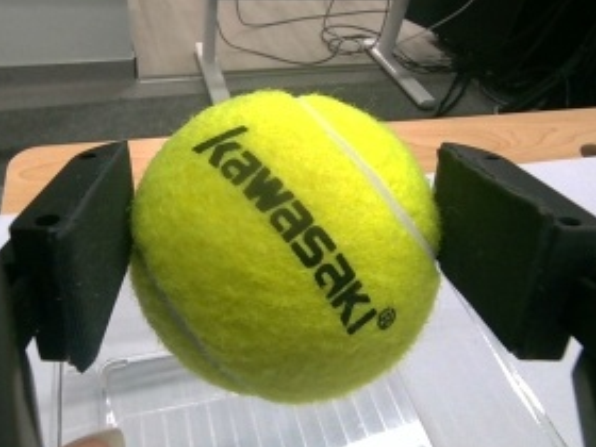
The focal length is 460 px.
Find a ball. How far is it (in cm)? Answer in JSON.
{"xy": [286, 230], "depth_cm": 8.5}
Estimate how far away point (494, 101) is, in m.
1.838
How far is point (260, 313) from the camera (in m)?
0.086
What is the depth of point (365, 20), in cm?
231.5
